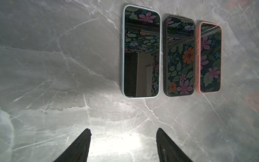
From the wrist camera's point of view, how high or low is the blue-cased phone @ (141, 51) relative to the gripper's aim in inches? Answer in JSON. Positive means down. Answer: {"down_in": -2.3}
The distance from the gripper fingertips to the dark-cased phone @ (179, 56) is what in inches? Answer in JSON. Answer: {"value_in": 7.0}
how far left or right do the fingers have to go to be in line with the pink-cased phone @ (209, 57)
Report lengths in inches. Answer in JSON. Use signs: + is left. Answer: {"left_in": -7.9}
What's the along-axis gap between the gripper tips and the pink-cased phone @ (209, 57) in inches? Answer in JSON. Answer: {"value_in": 5.8}
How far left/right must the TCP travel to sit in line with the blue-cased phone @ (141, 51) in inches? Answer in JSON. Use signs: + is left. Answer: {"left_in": -1.3}
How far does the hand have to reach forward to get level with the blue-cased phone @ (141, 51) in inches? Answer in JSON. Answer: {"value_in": 4.4}
